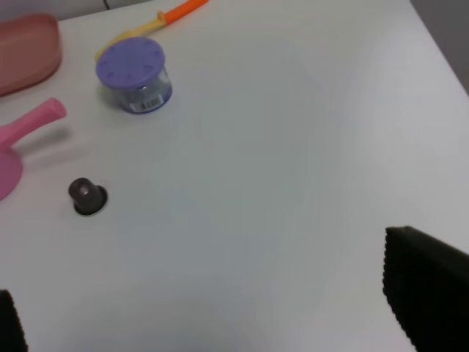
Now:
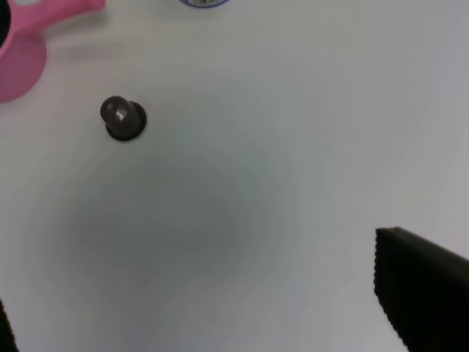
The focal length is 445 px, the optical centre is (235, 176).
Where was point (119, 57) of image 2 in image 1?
[81, 157]
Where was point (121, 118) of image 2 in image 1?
[85, 193]
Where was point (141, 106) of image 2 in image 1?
[102, 187]
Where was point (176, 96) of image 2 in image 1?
[131, 176]
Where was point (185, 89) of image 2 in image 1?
[137, 170]
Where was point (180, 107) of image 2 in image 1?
[134, 183]
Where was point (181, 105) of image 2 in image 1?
[135, 181]
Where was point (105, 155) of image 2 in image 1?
[73, 229]
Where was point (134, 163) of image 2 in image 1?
[99, 230]
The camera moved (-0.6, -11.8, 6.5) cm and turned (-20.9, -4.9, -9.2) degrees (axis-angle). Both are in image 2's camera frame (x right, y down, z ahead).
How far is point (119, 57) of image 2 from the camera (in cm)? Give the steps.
Same point in image 1: (81, 157)
Lens distortion: small
Without the rotation = (81, 157) rotated by (20.9, 4.9, 9.2) degrees = (129, -37)
Parallax in y = -37 - 57 = -94 px
Pixels from centre = -37 - 176 = -213 px
Depth = (focal length * move down - pixels from centre * move ahead) / parallax = (445 * (-11.8) - (-213) * 6.5) / (-94) = (-5251 - (-1384.5)) / (-94) = -3866.5 / (-94) = 41.1 cm
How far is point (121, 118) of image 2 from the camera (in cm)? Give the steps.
Same point in image 1: (85, 193)
Lens distortion: small
Without the rotation = (85, 193) rotated by (20.9, 4.9, 9.2) degrees = (131, 5)
Parallax in y = 5 - 118 = -113 px
Pixels from centre = 5 - 176 = -171 px
Depth = (focal length * move down - pixels from centre * move ahead) / parallax = (445 * (-11.8) - (-171) * 6.5) / (-113) = (-5251 - (-1111.5)) / (-113) = -4139.5 / (-113) = 36.6 cm
